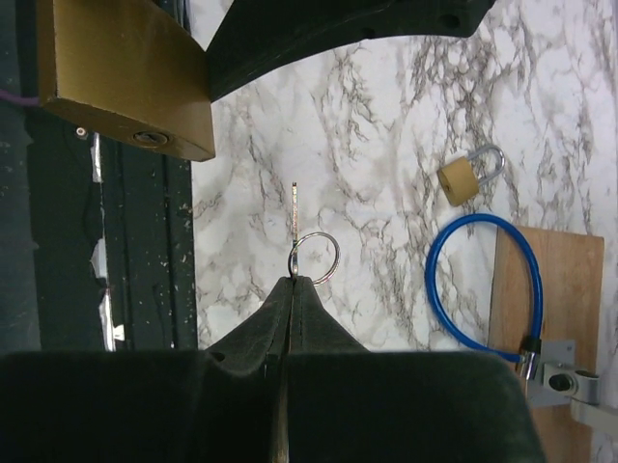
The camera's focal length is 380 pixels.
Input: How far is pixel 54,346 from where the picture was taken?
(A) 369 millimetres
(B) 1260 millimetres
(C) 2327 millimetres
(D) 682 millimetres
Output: A
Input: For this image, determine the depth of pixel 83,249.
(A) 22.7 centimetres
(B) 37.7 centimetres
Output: B
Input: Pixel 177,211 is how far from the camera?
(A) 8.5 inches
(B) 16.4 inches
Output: B
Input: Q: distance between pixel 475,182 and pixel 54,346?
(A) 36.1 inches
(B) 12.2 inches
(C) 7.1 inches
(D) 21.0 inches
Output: D
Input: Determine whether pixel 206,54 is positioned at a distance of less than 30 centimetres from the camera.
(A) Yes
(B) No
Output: A
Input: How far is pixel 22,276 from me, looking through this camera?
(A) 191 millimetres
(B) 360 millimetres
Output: B
